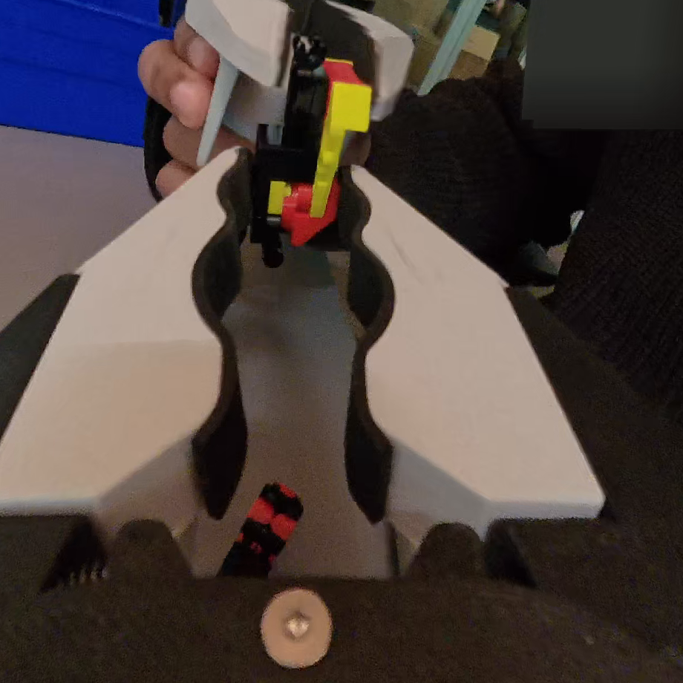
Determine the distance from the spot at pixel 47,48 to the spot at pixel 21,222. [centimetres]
It comes to 13.0 centimetres.
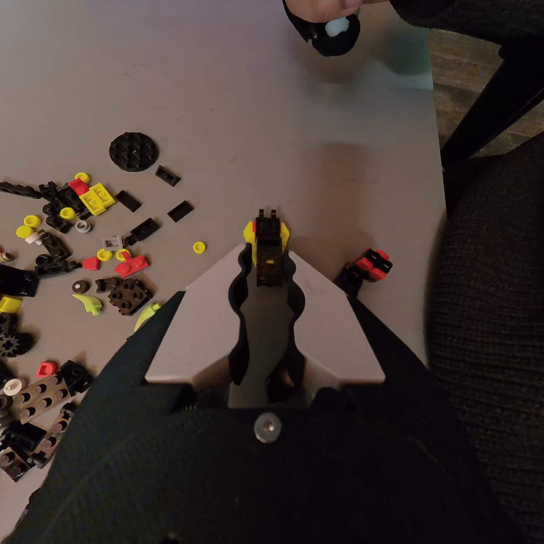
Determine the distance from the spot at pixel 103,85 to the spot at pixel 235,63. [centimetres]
It comes to 11.0 centimetres.
